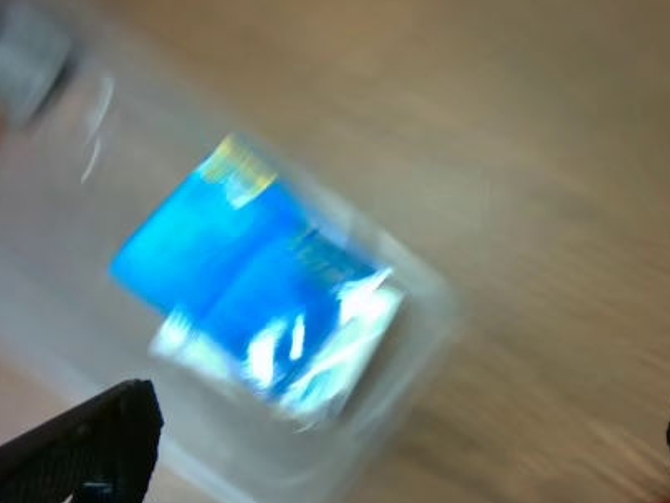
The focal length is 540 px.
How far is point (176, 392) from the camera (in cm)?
34.0
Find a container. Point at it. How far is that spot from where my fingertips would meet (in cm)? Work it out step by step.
Where the fingertips would meet: pixel (405, 411), depth ≈ 9.5 cm
Container: pixel (5, 234), depth ≈ 34.1 cm
Ahead = object depth − fingertip depth = 34.1 − 9.5 = 24.6 cm
Right of the fingertips ≈ -25.7 cm
Down from the fingertips ≈ -2.2 cm
Total distance = √(ahead² + right² + down²) = √(24.6² + (-25.7)² + (-2.2)²) = 35.6 cm
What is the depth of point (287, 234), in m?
0.291
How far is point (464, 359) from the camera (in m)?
0.360
